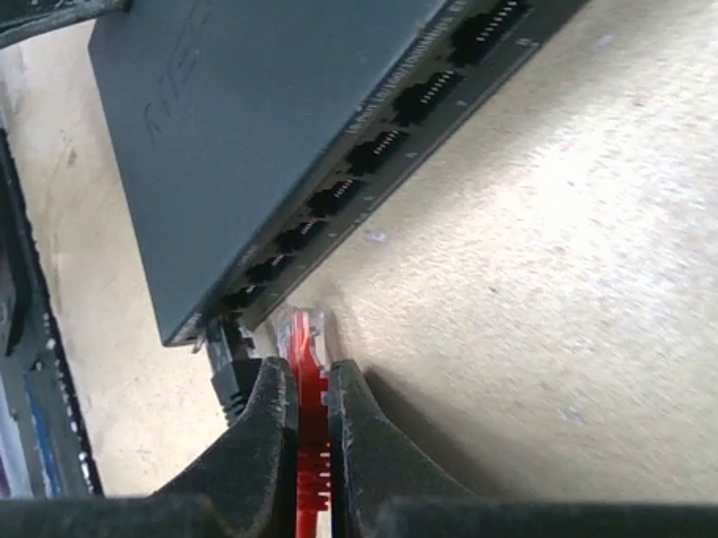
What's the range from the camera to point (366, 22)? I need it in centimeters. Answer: 10.3 cm
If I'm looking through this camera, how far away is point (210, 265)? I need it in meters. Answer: 0.148 m
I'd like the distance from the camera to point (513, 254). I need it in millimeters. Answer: 115 mm
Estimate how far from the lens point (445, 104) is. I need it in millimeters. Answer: 113 mm
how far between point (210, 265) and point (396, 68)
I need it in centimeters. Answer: 6.8 cm
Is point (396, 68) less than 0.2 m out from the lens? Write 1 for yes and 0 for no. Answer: 1
